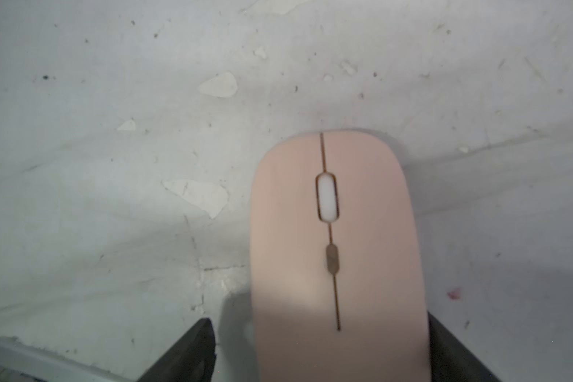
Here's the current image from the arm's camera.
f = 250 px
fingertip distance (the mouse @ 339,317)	2 centimeters
